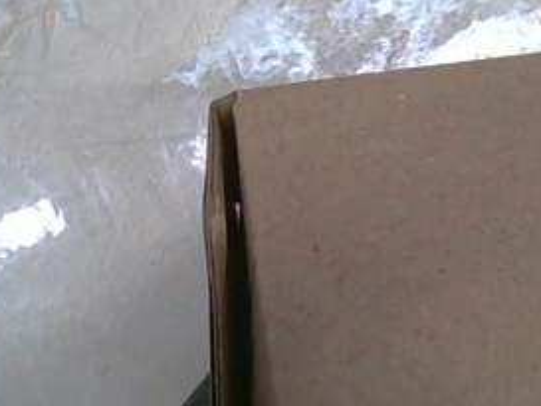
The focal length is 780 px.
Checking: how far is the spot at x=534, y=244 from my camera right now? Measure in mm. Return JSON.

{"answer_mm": 95}

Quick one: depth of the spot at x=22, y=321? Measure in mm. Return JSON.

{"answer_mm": 180}

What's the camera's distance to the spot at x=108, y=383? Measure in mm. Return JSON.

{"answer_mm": 180}

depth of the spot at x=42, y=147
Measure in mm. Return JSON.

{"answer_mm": 182}

